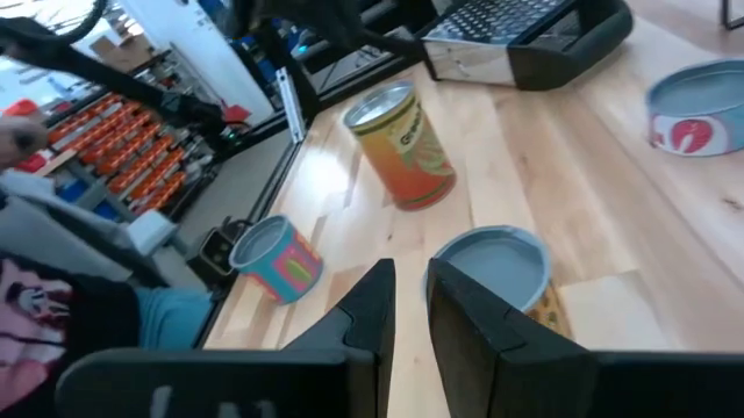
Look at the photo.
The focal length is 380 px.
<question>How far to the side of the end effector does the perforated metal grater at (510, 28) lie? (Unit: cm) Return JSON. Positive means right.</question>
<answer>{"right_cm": 14.4}</answer>
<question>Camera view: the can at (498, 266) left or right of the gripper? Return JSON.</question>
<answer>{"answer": "right"}</answer>
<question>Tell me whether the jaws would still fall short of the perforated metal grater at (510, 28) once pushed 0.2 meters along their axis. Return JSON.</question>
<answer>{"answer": true}</answer>
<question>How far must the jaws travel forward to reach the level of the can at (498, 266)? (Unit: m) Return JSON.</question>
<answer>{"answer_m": 0.077}</answer>
